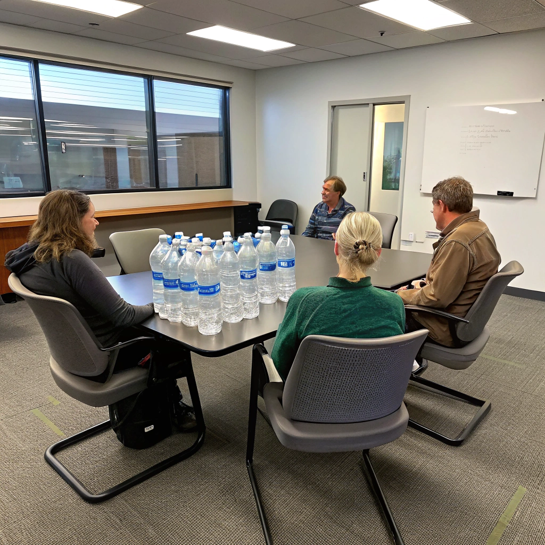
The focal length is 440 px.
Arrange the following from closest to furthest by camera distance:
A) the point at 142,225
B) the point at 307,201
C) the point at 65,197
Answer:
the point at 65,197 → the point at 142,225 → the point at 307,201

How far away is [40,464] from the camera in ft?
6.72

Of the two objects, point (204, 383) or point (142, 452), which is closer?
point (142, 452)

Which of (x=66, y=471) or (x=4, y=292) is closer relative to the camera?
(x=66, y=471)

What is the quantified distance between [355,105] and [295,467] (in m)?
4.84

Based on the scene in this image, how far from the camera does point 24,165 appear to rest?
4.66 metres

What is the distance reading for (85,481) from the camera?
1932mm

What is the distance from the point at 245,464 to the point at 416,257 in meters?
1.82

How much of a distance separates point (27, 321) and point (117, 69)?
311 centimetres

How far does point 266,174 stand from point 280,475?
540 centimetres

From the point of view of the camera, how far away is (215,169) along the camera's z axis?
6598mm

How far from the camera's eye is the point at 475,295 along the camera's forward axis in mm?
2176

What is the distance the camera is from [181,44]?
16.5 feet

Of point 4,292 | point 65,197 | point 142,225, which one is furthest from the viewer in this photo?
point 142,225

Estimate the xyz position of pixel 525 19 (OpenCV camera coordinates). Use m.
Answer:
(2.20, -2.20, 3.85)

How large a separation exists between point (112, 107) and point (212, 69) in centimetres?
158

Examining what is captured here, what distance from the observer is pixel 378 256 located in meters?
1.50

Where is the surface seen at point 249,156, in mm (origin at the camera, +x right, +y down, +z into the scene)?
(-348, -1788, 6812)

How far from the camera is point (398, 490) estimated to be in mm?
1912

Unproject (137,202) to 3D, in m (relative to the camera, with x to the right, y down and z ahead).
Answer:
(-1.70, -0.88, 5.59)

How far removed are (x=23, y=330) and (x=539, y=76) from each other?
5252 millimetres

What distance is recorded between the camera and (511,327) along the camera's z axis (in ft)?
12.6

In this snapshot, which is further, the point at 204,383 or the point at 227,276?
the point at 204,383
